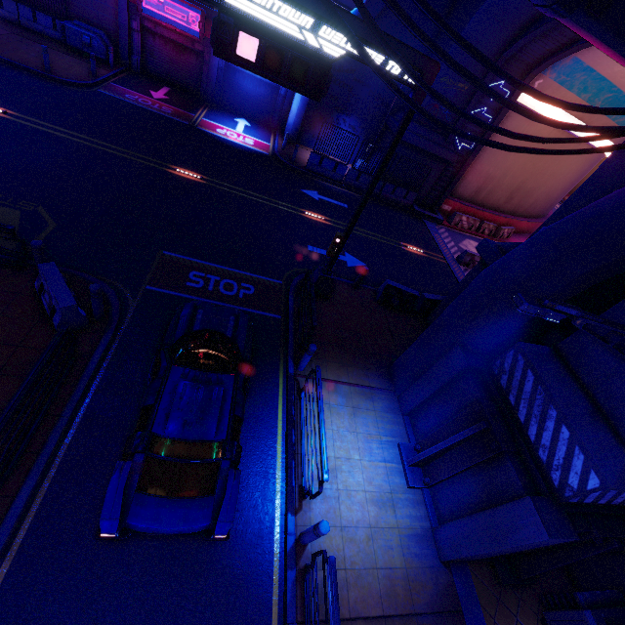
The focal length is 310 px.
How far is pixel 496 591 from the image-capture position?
689 centimetres

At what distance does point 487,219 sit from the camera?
25.0 meters

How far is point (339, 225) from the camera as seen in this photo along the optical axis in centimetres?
1655

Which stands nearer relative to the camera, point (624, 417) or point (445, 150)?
point (624, 417)

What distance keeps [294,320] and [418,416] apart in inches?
184

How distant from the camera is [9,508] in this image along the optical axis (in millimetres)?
5023

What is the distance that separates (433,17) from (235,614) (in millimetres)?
9991

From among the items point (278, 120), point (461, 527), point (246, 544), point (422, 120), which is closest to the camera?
point (246, 544)

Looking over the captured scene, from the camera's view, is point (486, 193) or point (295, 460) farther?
point (486, 193)

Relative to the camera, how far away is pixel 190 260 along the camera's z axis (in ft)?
34.9

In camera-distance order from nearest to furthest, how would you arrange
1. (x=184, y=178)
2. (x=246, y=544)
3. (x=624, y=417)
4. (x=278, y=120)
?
(x=624, y=417)
(x=246, y=544)
(x=184, y=178)
(x=278, y=120)

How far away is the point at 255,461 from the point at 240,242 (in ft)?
27.0

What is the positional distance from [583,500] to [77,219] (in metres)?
14.5

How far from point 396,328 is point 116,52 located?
2456cm

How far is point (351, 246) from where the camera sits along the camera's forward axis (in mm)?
15438

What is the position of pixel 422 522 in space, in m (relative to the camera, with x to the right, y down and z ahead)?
(2.57, 4.92, 7.31)

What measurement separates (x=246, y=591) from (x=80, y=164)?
1456cm

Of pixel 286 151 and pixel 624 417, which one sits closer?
pixel 624 417

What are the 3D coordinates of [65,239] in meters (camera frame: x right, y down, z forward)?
(-7.32, -2.16, 9.28)

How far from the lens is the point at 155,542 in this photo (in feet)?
18.1

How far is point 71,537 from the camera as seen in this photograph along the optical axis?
17.0 feet

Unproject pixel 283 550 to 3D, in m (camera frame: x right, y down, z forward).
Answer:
(-0.57, 4.67, 6.14)

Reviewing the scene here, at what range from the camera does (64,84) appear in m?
15.8
